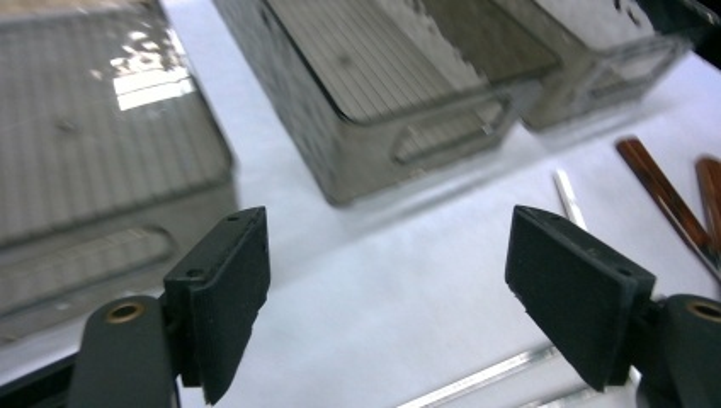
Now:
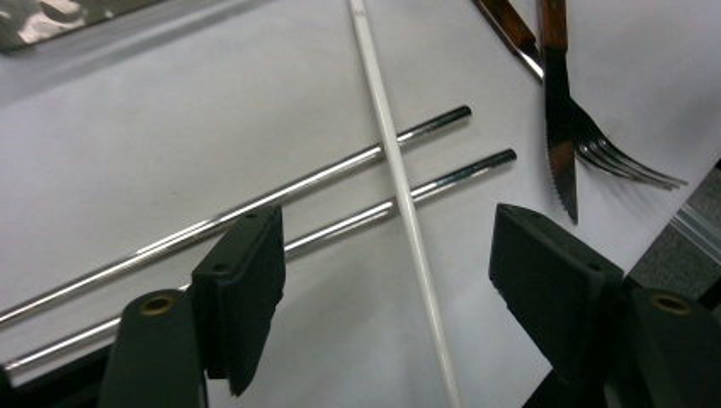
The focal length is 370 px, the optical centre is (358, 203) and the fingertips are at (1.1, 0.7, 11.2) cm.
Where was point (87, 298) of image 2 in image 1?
out of view
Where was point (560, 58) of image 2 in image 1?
out of view
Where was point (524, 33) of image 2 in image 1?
[701, 233]
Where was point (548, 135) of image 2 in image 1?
out of view
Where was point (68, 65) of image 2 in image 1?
[373, 218]
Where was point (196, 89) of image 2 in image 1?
[461, 250]
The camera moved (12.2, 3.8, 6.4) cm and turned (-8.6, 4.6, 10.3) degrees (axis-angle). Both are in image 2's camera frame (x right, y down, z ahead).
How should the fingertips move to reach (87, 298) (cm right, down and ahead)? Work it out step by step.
In image 1: out of view, so can't triangulate
Depth by eye ≈ 12.6 cm
Right of the camera ≈ -9.4 cm
Down from the camera ≈ 3.3 cm
From the fingertips = (right, down, depth) − fingertips = (-9.4, 3.3, 12.6) − (1.1, 0.7, 11.2) = (-10.5, 2.6, 1.4) cm
If I closed now, would that point be between the fingertips? no
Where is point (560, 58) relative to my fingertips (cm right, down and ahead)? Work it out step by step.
In image 1: out of view, so can't triangulate
Depth by eye ≈ 20.1 cm
Right of the camera ≈ 11.1 cm
Down from the camera ≈ -8.0 cm
From the fingertips = (right, down, depth) − fingertips = (11.1, -8.0, 20.1) − (1.1, 0.7, 11.2) = (10.0, -8.7, 8.9) cm
If I closed now, would that point be between the fingertips? no
